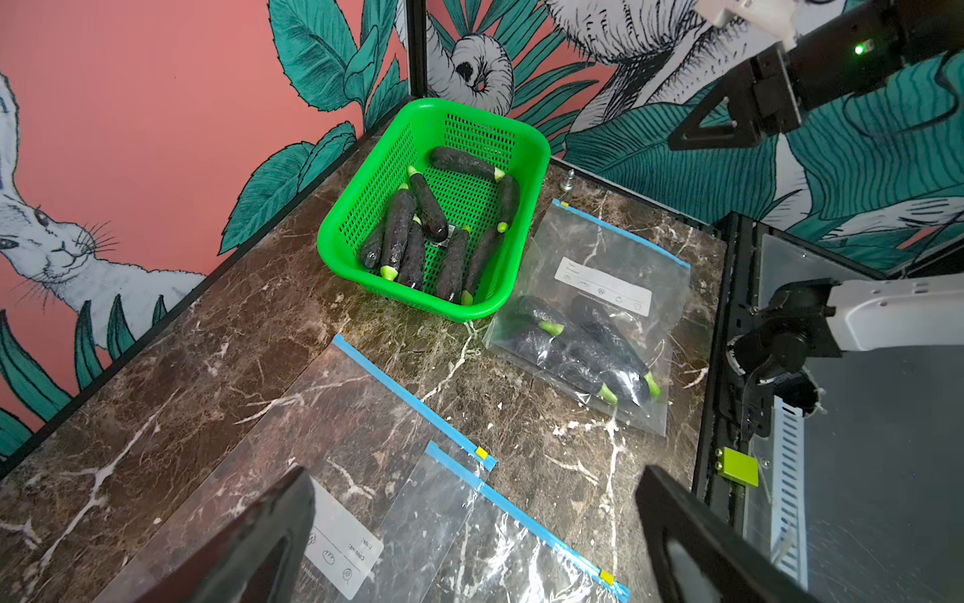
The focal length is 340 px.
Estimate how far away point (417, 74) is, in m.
0.789
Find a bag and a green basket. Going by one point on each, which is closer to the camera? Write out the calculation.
Bag: at (590, 312), depth ≈ 49.1 cm
Green basket: at (433, 122), depth ≈ 62.3 cm
Depths: 49.1 < 62.3
Answer: bag
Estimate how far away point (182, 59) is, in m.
0.400
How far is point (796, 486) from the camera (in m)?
0.435
